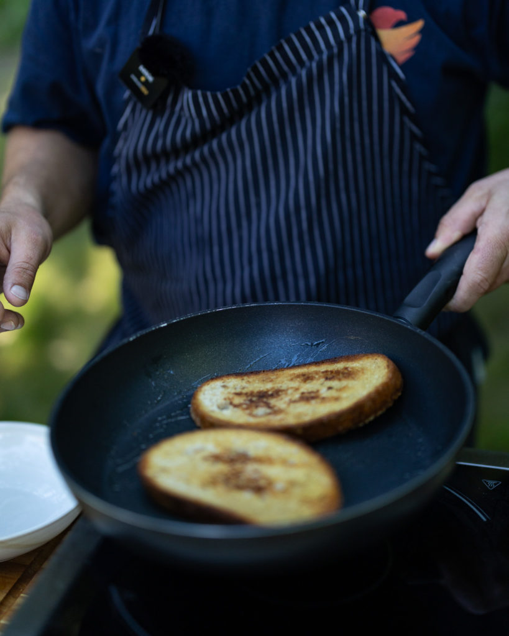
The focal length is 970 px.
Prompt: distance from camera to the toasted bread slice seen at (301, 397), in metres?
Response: Somewhere near 0.648 metres.

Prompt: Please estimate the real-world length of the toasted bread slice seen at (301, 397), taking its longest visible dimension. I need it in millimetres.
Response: Probably 140 millimetres.

